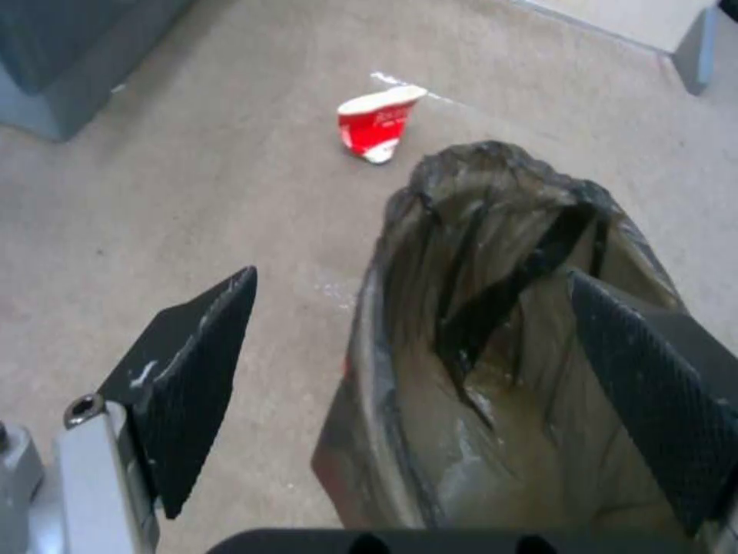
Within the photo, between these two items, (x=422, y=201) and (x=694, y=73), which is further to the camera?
(x=694, y=73)

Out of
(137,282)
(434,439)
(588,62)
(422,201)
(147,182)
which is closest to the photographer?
(422,201)

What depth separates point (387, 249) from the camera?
0.799ft

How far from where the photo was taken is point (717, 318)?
63.2 cm

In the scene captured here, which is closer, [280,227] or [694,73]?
[280,227]

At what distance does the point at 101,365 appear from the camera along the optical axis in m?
0.428

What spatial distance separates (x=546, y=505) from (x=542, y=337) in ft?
0.424

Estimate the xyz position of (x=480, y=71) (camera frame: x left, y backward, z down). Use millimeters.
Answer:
(-253, -855, -360)

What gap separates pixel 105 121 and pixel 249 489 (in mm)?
490

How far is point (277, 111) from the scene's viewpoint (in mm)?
672

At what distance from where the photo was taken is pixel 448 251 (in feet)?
1.080

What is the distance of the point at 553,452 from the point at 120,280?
20.75 inches

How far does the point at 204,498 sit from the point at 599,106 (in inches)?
38.69

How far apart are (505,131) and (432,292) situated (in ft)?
1.727

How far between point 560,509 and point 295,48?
0.736m

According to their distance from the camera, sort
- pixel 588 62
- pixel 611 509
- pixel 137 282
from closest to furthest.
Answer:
pixel 611 509 → pixel 137 282 → pixel 588 62

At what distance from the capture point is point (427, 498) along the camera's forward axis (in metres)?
0.187

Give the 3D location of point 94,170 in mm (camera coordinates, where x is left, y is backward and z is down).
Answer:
(395, -544, -123)

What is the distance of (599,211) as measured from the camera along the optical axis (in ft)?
0.964

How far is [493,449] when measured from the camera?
0.419 m

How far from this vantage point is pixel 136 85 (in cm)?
63.4

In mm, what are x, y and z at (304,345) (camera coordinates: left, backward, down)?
(81, -487, 59)
